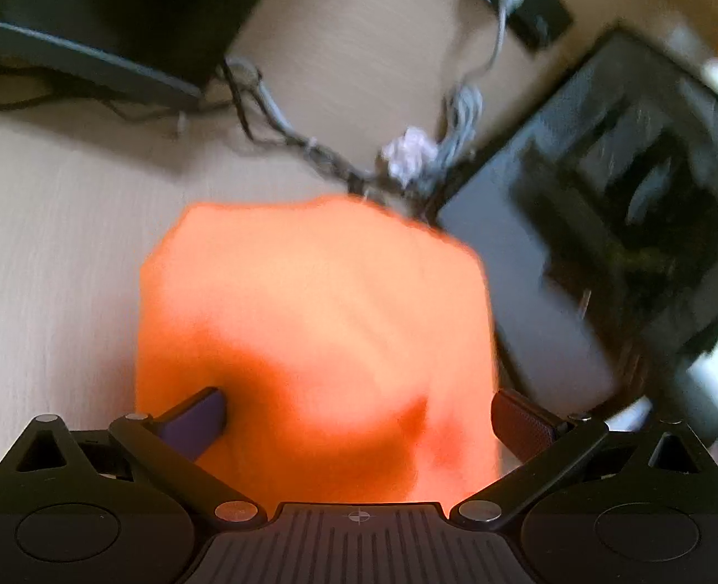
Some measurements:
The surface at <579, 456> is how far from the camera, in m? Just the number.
0.075
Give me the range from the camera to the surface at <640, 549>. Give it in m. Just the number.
0.044
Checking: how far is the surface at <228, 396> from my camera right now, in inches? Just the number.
5.2
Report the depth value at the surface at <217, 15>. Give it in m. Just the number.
0.172
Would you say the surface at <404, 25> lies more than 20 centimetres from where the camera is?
yes
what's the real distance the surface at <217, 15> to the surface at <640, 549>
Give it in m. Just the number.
0.250
